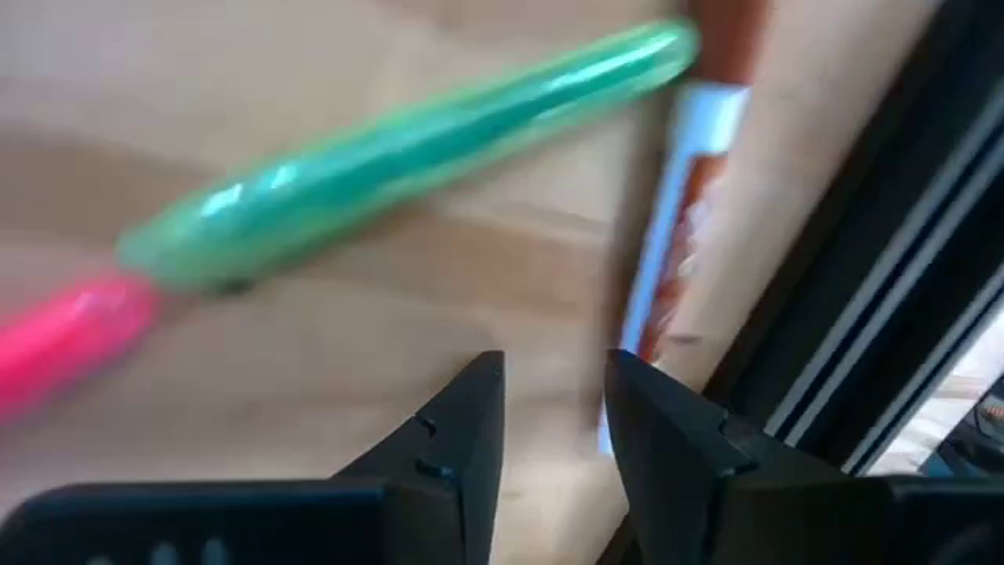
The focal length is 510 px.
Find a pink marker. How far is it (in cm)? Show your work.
Position in the image: (65, 338)
Opposite edges: (47, 301), (87, 371)
Size in the image = √((87 − 47)² + (371 − 301)²) = 81 px
Physical size ≈ 1.2 cm
Depth = focal length × physical size / size in the image = 510 × 1.2 / 81 = 7.6 cm
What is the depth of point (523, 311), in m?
0.113
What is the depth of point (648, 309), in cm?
11.5
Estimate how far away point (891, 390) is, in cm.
15.6
